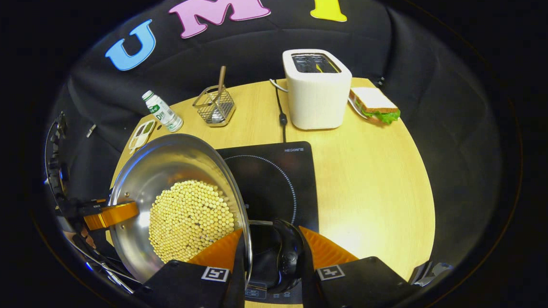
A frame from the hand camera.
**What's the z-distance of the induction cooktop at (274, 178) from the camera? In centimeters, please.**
25.8 centimeters

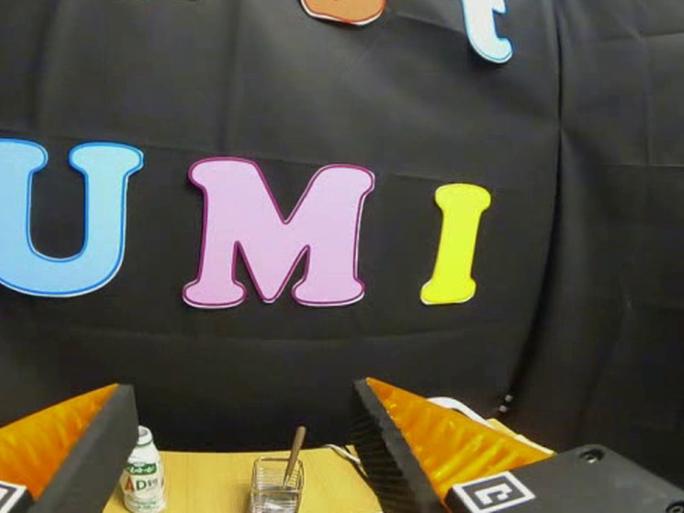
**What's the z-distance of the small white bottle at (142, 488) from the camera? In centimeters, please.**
52.4 centimeters

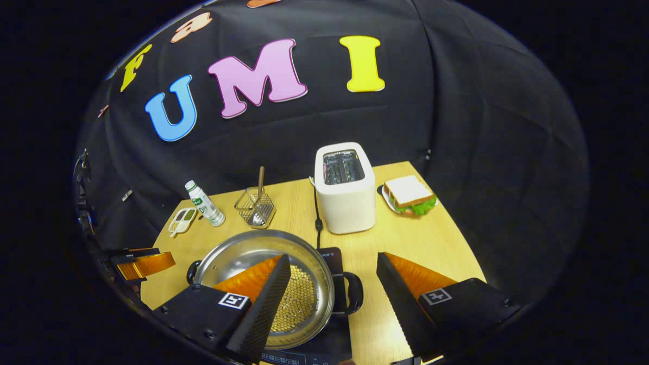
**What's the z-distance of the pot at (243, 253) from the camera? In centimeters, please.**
28.6 centimeters

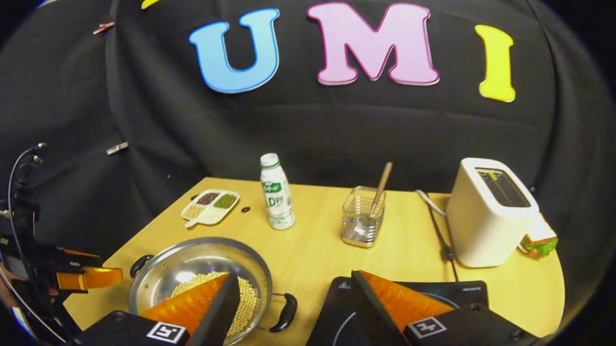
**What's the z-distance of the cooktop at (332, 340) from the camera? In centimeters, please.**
22.9 centimeters

